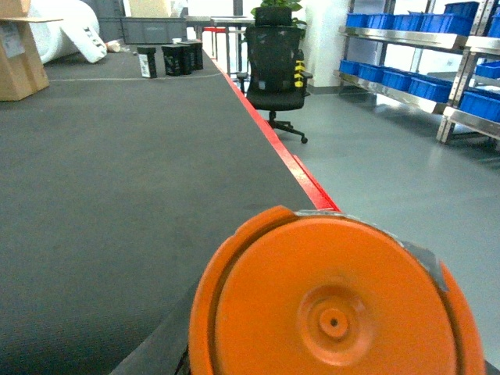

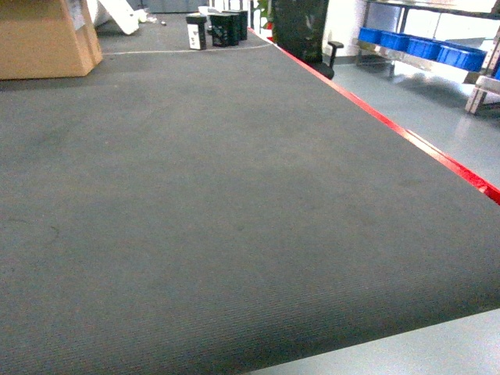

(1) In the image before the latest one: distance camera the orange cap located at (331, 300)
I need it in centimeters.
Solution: 7.2 centimeters.
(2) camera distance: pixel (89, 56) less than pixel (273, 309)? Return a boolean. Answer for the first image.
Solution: False
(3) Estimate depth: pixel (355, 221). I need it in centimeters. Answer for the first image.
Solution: 7.5 centimeters.
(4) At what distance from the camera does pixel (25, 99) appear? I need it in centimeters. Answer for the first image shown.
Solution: 111.4 centimeters.
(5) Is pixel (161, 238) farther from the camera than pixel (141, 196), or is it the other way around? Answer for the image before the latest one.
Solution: Pixel (141, 196).
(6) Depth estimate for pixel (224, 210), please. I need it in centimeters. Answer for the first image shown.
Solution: 52.3 centimeters.
